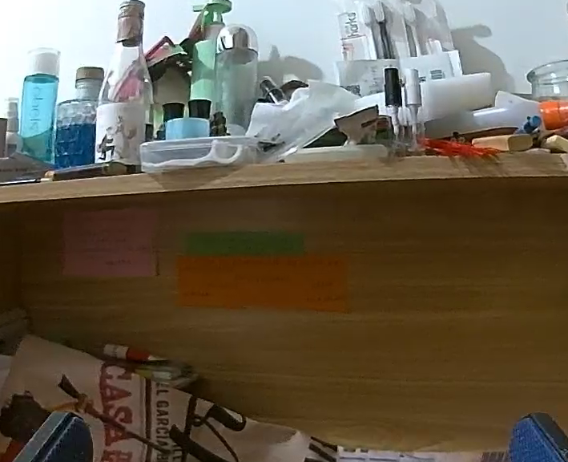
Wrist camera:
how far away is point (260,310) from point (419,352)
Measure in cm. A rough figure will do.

19 cm.

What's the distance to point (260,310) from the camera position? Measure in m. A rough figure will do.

0.57 m.

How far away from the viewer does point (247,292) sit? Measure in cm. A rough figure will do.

57 cm.

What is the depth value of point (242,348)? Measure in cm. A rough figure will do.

58 cm.

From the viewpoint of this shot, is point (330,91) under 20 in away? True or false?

True.

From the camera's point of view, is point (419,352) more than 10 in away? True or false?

True.

